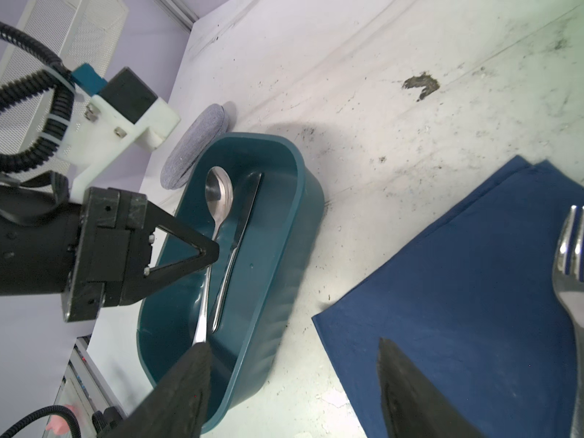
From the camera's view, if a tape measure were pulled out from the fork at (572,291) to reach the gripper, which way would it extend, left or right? left
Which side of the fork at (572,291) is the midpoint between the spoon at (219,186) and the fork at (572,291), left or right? left
